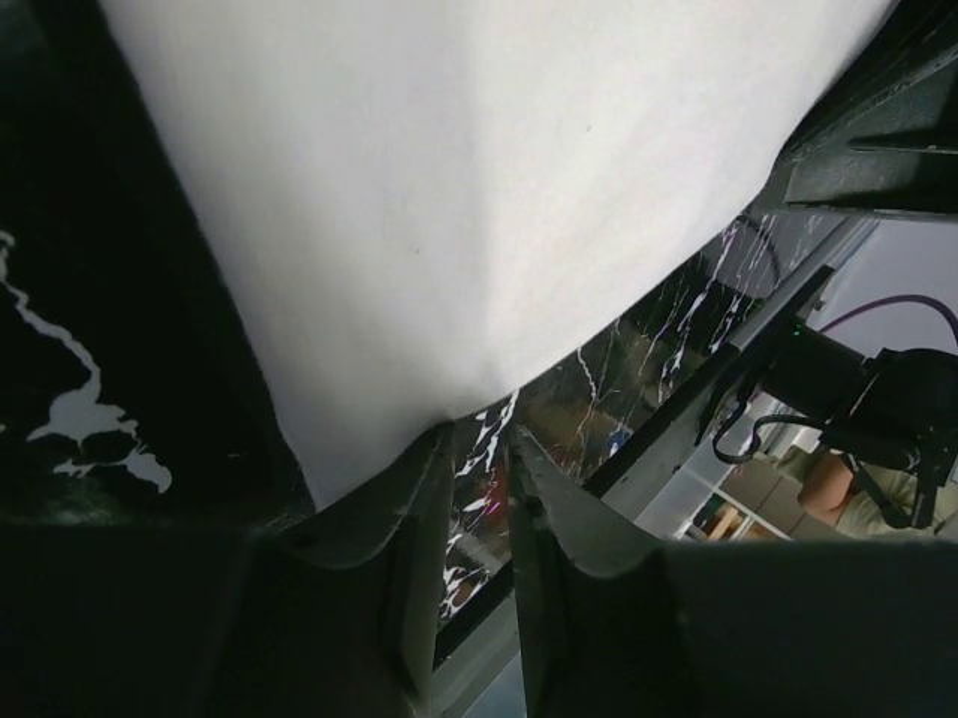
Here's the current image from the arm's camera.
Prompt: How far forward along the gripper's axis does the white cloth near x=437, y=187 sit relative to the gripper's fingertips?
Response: 0.6 cm.

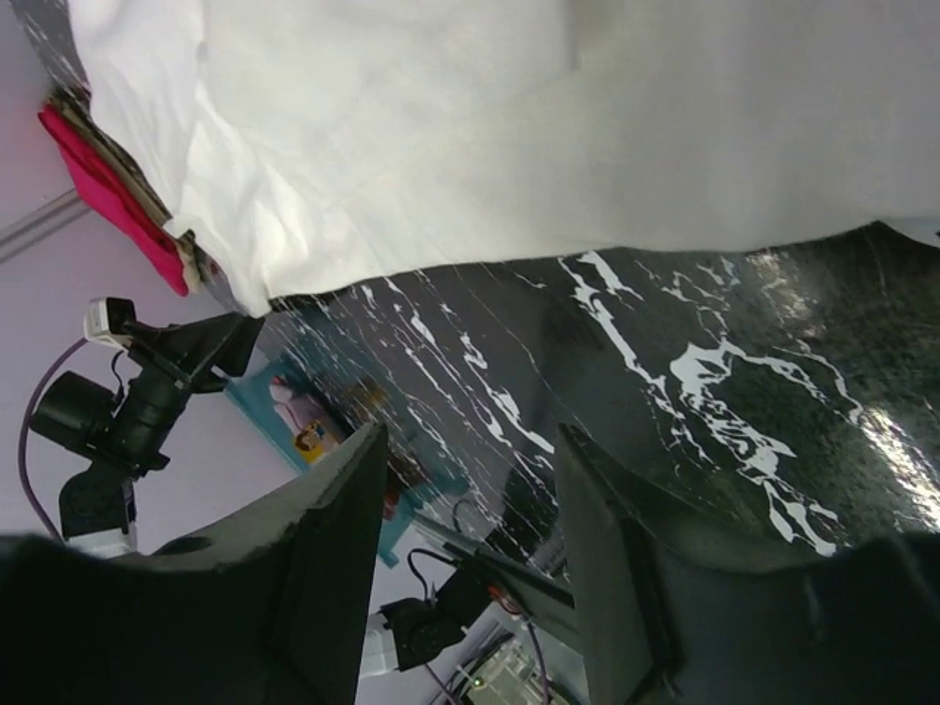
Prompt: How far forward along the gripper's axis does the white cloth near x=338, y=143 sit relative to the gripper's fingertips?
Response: 10.2 cm.

